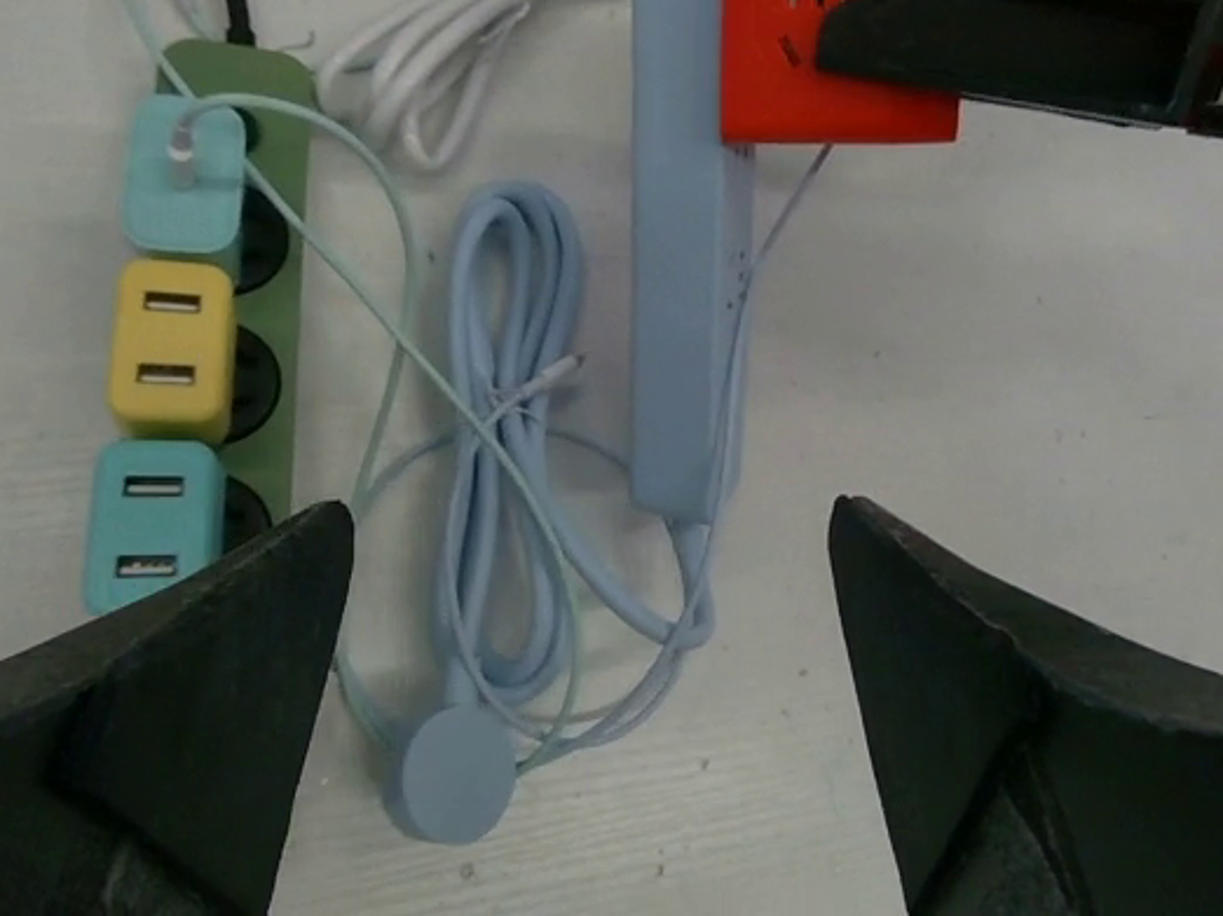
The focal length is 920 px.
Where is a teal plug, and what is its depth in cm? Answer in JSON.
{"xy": [155, 488], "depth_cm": 20.8}
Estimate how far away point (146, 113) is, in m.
0.23
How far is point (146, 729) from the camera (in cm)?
8.7
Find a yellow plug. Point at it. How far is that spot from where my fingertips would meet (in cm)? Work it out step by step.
Where the fingertips would meet: pixel (592, 512), depth ≈ 14.8 cm
Yellow plug: pixel (176, 324), depth ≈ 21.8 cm
Ahead = object depth − fingertip depth = 21.8 − 14.8 = 7.0 cm
Right of the fingertips ≈ -10.4 cm
Down from the fingertips ≈ -3.3 cm
Total distance = √(ahead² + right² + down²) = √(7.0² + (-10.4)² + (-3.3)²) = 13.0 cm
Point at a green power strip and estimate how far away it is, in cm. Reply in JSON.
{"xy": [214, 66], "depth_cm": 28.4}
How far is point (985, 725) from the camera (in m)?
0.09
